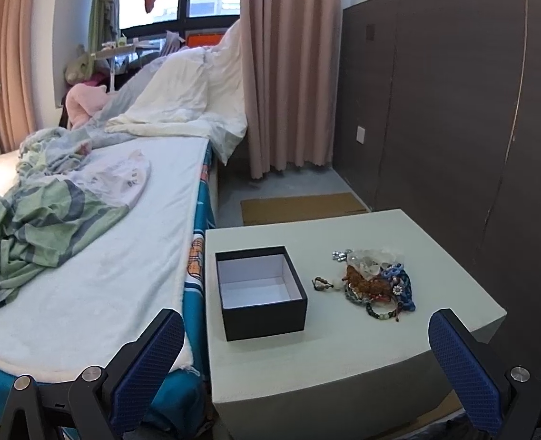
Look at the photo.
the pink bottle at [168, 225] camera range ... not in this picture
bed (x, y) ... [115, 231]
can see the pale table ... yes
